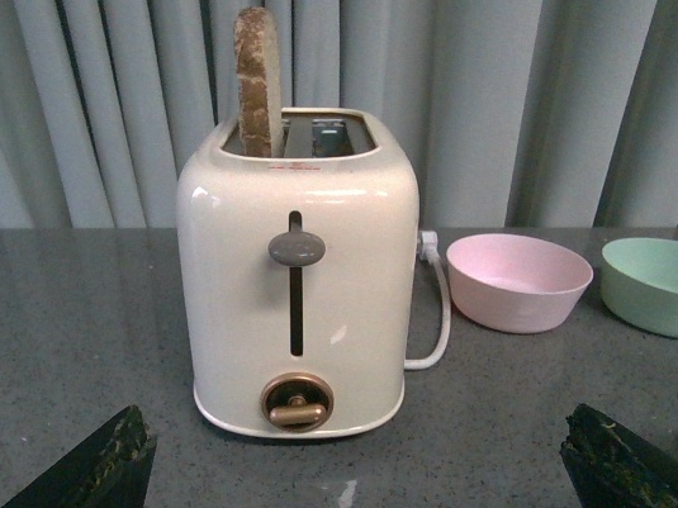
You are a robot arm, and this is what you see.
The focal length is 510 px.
Prompt: Which side of the fingers is the green bowl at pixel (x=672, y=293) on, and how far over?
(A) 27.1 cm to the right
(B) 27.1 cm to the left
Response: (A) 27.1 cm to the right

Prompt: What lateral and vertical jog brings the TCP onto the line toward the bread slice at pixel (x=255, y=27)?
(A) 3.5 cm to the left, 6.4 cm down
(B) 3.5 cm to the right, 6.4 cm down
(C) 3.5 cm to the right, 6.4 cm up
(D) 3.5 cm to the left, 6.4 cm up
Response: (D) 3.5 cm to the left, 6.4 cm up

Prompt: Gripper aimed at the toaster at pixel (x=297, y=241), within 3.2 cm?
(A) Yes
(B) No
Response: (A) Yes

